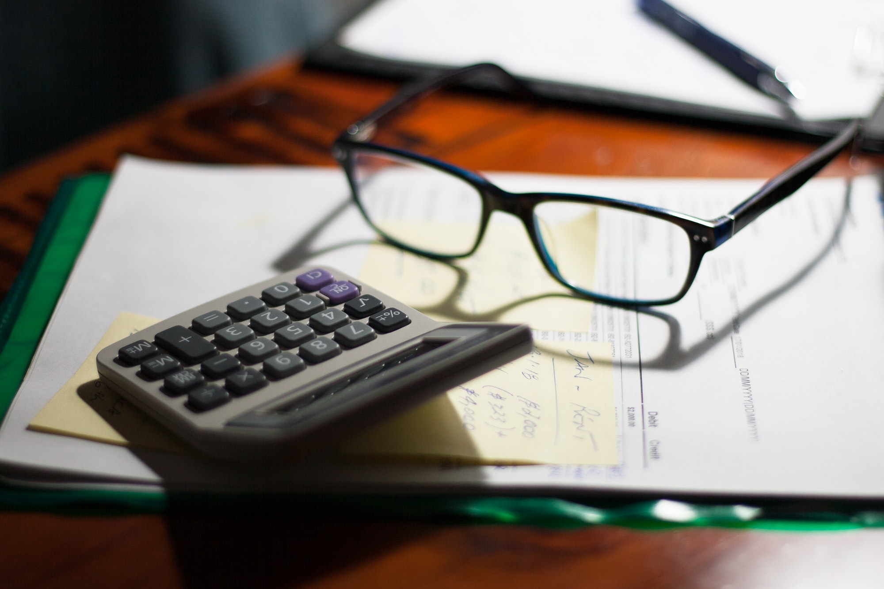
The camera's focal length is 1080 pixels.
Please tell me how long the calculator is. Use a full sentence.
The longest visible dimension of the calculator is 0.119 metres.
From the image, estimate how long the eyeglasses really is. Use a full sentence.
The estimate for the length of the eyeglasses is 0.144 metres.
The eyeglasses located at (551, 219) to the calculator located at (299, 365), how far? Use a full sentence.
A straight line from the eyeglasses located at (551, 219) to the calculator located at (299, 365) would be 0.129 metres long.
How far into the scene is the calculator, counting from the camera? Use a full sentence.
From the lens, the calculator is about 0.305 metres away.
i need the depth for the eyeglasses
Use a full sentence.
From where the picture was taken, the eyeglasses is about 0.394 metres away.
